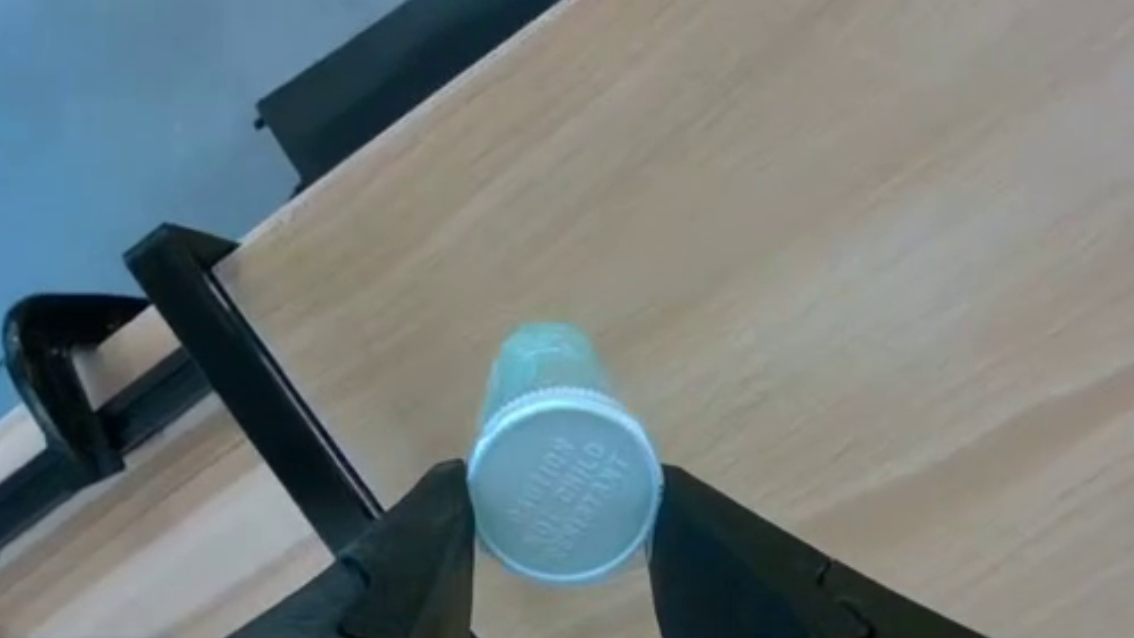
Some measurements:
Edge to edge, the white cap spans 26 millimeters.
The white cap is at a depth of 100 millimeters.
